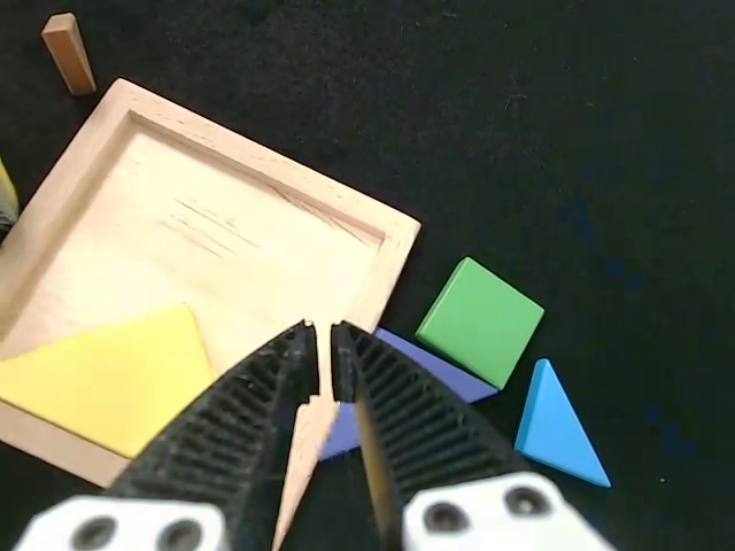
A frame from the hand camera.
Measured from the camera, is the spot at 153,472 farther than the green square @ 481,323?
[A] Yes [B] No
-> [B] No
Between the light blue triangle @ 554,428 and the spot at 426,405, which is nearer the lens?
[A] the light blue triangle @ 554,428 [B] the spot at 426,405
-> [B] the spot at 426,405
Quick one: the spot at 665,251 nearer the lens than the spot at 29,402?
[A] No [B] Yes
-> [A] No
I want to know how far the green square @ 481,323 is from the spot at 153,472.
[A] 4.3 cm [B] 7.4 cm [C] 13.0 cm
-> [C] 13.0 cm
Tell me if the small brown wooden block @ 69,52 is beyond 9 cm from the camera.
[A] Yes [B] No
-> [A] Yes
If I drew a straight line from the light blue triangle @ 554,428 to the small brown wooden block @ 69,52, how long would it be?
[A] 11.7 cm [B] 6.6 cm [C] 20.7 cm
-> [C] 20.7 cm
distance camera the spot at 258,201
[A] 19.2 cm [B] 7.9 cm [C] 12.3 cm
-> [A] 19.2 cm
